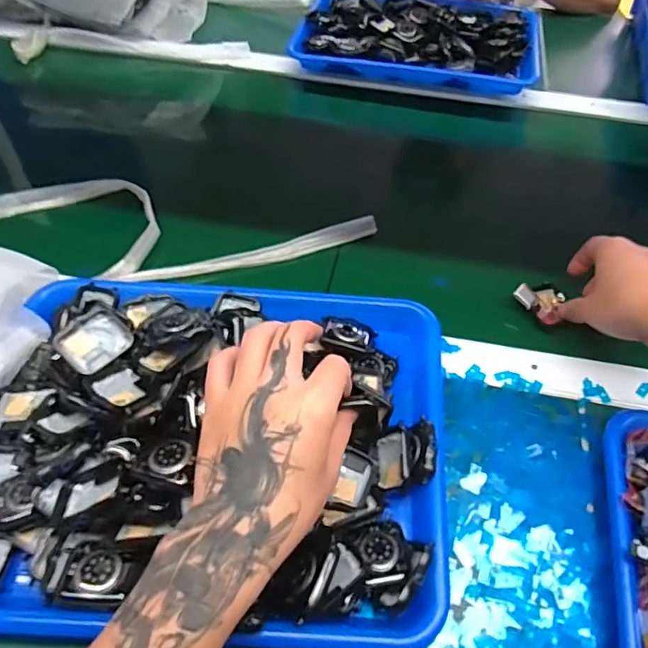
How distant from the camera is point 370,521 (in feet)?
1.135

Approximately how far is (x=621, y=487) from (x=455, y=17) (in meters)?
0.649

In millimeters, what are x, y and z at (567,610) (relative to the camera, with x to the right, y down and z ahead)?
(155, 180, 325)

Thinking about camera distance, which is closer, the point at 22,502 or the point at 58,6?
the point at 22,502

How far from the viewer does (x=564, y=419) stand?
399 millimetres

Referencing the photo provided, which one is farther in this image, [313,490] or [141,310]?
[141,310]

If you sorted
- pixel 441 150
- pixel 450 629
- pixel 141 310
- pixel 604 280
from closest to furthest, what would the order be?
pixel 450 629 < pixel 604 280 < pixel 141 310 < pixel 441 150

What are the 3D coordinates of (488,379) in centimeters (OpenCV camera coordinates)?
(13.6, 4.6, 42.2)

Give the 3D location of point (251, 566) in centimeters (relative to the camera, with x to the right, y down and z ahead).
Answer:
(-3.3, 11.9, 26.9)

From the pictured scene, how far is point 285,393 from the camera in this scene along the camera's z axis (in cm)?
29.3

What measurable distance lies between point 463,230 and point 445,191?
11.2 cm

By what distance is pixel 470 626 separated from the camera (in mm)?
326

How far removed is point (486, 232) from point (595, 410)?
0.824m

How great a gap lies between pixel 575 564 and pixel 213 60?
2.361 feet

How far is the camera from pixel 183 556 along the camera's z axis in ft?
0.888

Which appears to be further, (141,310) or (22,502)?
(141,310)

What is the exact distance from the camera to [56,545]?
0.347 m

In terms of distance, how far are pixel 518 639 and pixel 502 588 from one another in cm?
2.8

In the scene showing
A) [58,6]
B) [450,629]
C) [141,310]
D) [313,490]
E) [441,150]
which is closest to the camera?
[313,490]

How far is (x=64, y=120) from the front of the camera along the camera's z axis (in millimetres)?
897

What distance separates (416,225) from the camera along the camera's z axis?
1.358m

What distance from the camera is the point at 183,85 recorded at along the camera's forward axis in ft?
2.905

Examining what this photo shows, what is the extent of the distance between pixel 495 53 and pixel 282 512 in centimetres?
62.8
